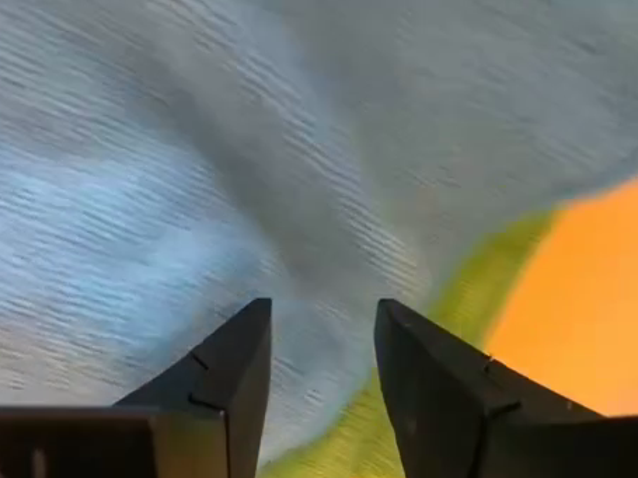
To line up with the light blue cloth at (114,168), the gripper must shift left.
